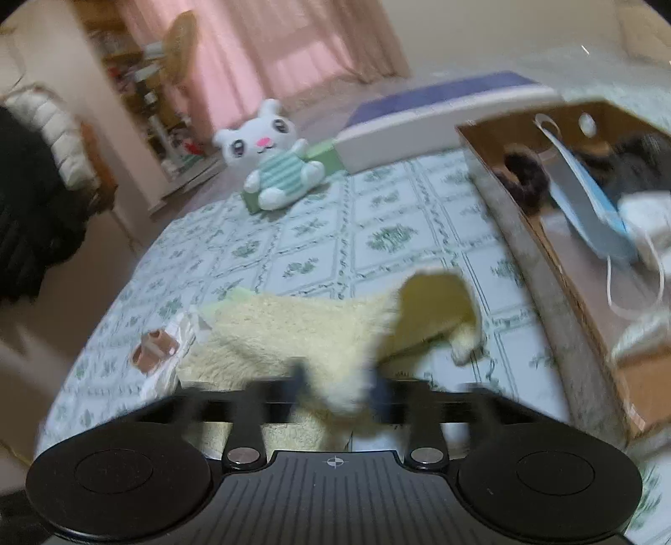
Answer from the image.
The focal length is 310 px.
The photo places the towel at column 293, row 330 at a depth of 20.5 centimeters.
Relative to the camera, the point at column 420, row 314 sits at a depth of 17.6 centimeters.
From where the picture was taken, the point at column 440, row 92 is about 45.5 centimeters away.
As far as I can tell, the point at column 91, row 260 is 112.7 centimeters from the camera.
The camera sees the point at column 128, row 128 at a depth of 134.3 centimeters.
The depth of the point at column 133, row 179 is 138.3 centimeters.
